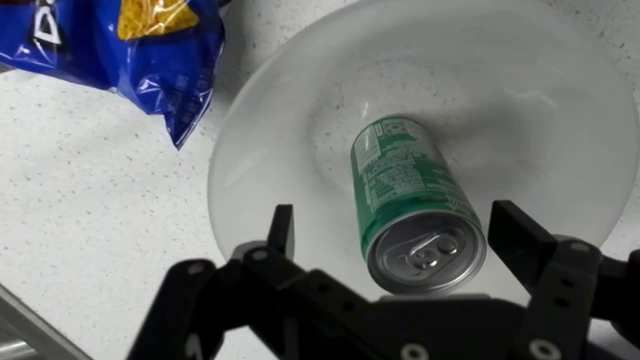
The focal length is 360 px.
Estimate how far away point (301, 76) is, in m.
0.225
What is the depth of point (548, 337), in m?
0.071
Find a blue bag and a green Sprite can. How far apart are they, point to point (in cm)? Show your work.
Blue bag: pixel (136, 48), depth ≈ 17.8 cm
Green Sprite can: pixel (423, 243), depth ≈ 16.3 cm
Offset across the image ≈ 16.4 cm
Depth offset = 17.8 - 16.3 = 1.5 cm
Distance = √(offset across the image² + depth offset²) = √(16.4² + 1.5²) = 16.5 cm
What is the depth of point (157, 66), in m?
0.183
